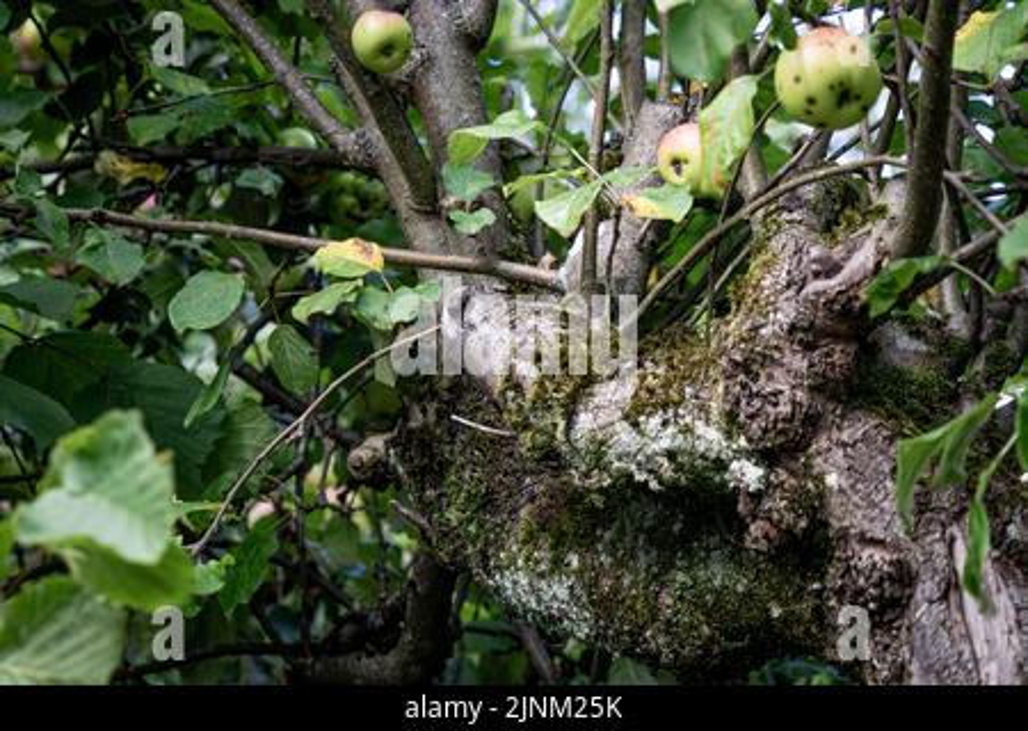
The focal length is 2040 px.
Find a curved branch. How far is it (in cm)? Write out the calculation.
Pixel: (412, 640)
Opposite edges: (359, 684), (455, 576)
Size in pixels = sqrt((455 - 359)^2 + (684 - 576)^2) = 144 px
Actual size ≈ 12.8 cm
Depth = focal length * actual size / size in pixels = 2040 * 12.8 / 144 = 181.3 cm
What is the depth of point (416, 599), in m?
1.786
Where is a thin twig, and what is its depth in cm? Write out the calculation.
Pixel: (743, 218)
Opposite edges: (622, 325), (894, 158)
Size in pixels = sqrt((894 - 622)^2 + (325 - 158)^2) = 319 px
Actual size ≈ 21.0 cm
Depth = focal length * actual size / size in pixels = 2040 * 21.0 / 319 = 134.3 cm
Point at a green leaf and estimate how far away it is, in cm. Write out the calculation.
Pixel: (103, 492)
Opposite edges: (19, 540), (167, 462)
Size in pixels = sqrt((167 - 19)^2 + (540 - 462)^2) = 167 px
Actual size ≈ 7.8 cm
Depth = focal length * actual size / size in pixels = 2040 * 7.8 / 167 = 95.3 cm
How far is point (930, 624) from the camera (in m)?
1.209
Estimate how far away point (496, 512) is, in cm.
141.9
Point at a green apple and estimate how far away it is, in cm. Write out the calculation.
Pixel: (828, 78)
Opposite edges: (775, 81), (880, 76)
Size in pixels = sqrt((880 - 775)^2 + (81 - 76)^2) = 105 px
Actual size ≈ 6.2 cm
Depth = focal length * actual size / size in pixels = 2040 * 6.2 / 105 = 120.5 cm
